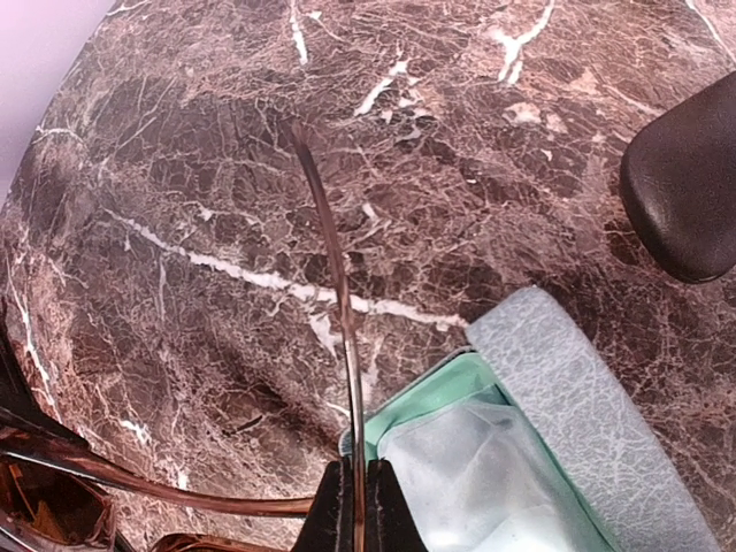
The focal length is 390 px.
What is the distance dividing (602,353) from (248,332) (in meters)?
0.15

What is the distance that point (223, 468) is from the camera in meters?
0.17

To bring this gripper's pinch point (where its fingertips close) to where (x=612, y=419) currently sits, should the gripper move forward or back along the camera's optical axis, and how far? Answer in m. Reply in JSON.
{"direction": "back", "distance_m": 0.039}

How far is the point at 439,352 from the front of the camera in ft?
0.49

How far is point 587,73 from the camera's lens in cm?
14.6

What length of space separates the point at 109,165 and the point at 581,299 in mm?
315

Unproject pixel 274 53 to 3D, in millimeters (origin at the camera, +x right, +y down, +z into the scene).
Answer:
(-51, -136, 212)

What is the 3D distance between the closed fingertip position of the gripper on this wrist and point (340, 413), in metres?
0.07

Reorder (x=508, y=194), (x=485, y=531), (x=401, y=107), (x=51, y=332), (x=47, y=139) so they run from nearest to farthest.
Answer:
1. (x=485, y=531)
2. (x=508, y=194)
3. (x=401, y=107)
4. (x=51, y=332)
5. (x=47, y=139)

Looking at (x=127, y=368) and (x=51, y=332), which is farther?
(x=51, y=332)

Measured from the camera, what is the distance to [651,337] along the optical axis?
0.399 feet

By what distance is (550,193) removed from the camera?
14.5 centimetres

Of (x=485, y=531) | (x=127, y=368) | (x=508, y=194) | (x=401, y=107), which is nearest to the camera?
(x=485, y=531)

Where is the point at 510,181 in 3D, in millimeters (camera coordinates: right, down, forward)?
(63, -39, 152)

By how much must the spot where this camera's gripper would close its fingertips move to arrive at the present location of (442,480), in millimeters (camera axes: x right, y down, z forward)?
(32, 25, 40)

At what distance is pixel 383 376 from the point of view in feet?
0.51

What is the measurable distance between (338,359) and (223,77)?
0.626 feet

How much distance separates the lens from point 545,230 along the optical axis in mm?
143

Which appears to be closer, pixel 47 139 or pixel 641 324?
pixel 641 324

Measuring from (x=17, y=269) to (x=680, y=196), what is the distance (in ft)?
1.61

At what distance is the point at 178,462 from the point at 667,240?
0.806ft

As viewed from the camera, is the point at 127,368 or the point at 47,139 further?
the point at 47,139

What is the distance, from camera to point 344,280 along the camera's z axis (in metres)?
0.17

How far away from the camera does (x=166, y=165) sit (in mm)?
227

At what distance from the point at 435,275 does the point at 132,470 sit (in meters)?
0.21

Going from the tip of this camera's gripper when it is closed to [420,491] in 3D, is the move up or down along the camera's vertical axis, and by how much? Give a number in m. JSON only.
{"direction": "down", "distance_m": 0.030}

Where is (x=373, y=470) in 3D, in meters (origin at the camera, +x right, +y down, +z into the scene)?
(0.004, 0.046, 0.086)
